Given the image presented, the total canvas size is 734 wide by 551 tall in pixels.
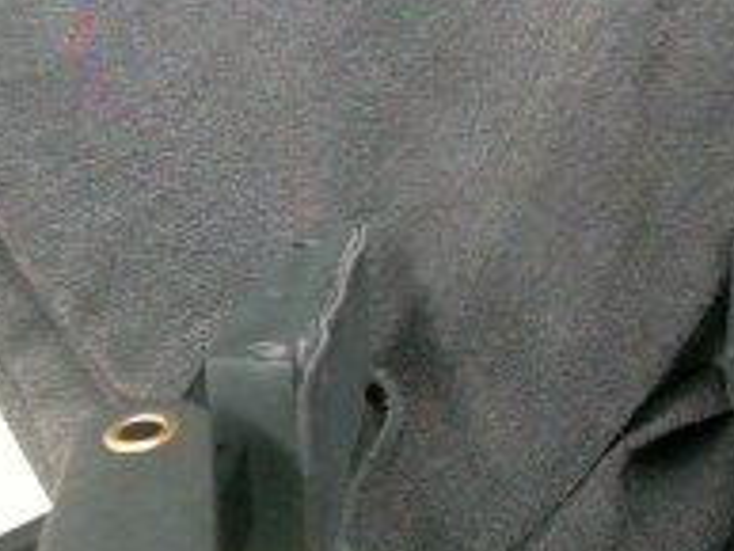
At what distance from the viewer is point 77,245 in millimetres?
139

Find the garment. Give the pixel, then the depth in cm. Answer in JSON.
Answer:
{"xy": [526, 20], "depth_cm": 12.5}

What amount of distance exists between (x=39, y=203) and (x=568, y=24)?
0.301 feet

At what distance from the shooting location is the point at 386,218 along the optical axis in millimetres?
125

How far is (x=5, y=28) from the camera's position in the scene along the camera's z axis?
17.4cm

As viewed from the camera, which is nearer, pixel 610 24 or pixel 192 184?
pixel 610 24

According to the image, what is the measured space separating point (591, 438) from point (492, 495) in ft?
0.045

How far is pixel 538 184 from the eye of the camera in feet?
0.356

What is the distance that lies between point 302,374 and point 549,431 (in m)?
0.041

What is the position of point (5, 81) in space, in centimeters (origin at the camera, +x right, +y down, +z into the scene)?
(-6.9, -3.8, 16.8)

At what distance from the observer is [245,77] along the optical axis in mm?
147

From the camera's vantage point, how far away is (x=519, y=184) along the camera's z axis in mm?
111

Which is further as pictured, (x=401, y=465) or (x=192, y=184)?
(x=192, y=184)

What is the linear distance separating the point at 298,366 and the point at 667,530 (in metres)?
0.051

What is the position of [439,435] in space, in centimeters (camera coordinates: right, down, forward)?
(1.0, 2.1, 11.1)

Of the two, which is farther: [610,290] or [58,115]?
[58,115]

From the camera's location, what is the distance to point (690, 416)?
3.78 inches

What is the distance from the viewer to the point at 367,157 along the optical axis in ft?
0.428
